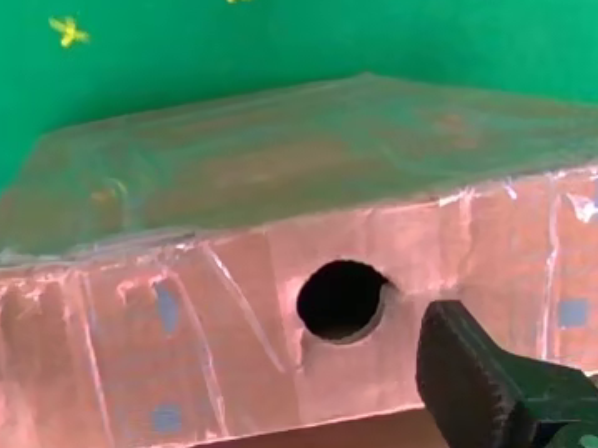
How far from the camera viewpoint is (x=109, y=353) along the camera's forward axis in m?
0.149

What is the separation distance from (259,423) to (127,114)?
0.846 ft

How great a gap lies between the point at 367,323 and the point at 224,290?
0.035 meters

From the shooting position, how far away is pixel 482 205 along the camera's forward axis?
16.7cm

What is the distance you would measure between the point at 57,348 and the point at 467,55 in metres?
0.313

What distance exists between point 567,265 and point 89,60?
10.86 inches

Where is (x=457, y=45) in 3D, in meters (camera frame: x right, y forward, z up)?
(0.077, 0.404, 0.090)

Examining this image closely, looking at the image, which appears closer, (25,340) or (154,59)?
(25,340)

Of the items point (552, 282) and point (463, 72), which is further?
point (463, 72)

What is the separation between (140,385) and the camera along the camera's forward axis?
15.2 cm

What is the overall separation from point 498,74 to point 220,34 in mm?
146

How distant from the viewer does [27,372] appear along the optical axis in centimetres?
14.6

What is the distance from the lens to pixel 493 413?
0.124 m

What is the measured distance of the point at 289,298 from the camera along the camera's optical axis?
15.6 cm

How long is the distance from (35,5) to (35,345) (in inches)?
10.55

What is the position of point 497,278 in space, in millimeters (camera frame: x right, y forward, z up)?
(43, 173, -13)

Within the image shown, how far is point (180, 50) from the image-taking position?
1.249 ft

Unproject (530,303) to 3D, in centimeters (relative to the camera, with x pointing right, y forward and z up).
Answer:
(5.1, 17.7, -1.8)

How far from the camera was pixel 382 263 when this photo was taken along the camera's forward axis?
0.161 meters

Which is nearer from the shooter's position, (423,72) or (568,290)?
(568,290)

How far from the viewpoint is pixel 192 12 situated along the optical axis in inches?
14.83
